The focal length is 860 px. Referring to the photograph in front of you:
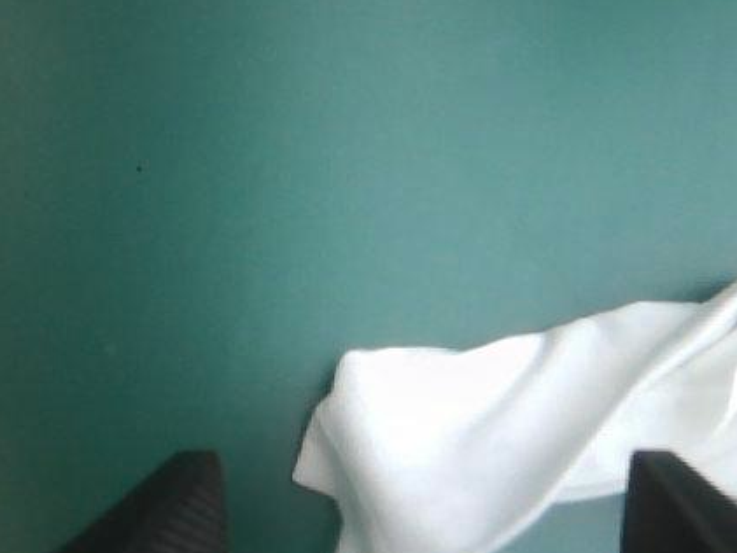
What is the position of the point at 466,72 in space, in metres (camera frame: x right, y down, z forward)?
(0.026, -0.055, 0.233)

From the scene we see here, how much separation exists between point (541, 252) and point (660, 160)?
1.79 inches

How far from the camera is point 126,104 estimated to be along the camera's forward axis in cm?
21.8

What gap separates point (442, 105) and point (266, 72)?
4.6 cm

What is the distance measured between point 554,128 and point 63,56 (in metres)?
0.126

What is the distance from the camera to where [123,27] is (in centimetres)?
22.2

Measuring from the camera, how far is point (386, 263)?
0.217 m

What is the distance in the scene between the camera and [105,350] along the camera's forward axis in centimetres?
20.3

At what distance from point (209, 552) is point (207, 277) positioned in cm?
10.7

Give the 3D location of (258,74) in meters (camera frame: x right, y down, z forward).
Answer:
(-0.028, -0.052, 0.224)

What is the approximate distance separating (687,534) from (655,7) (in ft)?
0.630

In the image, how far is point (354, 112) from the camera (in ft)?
0.740

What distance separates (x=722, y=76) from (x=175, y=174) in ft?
0.505

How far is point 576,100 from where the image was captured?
0.773ft

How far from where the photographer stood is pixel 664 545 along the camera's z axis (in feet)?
0.329

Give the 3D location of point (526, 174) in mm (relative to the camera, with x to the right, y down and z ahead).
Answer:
(42, -27, 229)

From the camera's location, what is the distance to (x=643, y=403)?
196 mm

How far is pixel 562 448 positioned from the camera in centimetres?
19.3
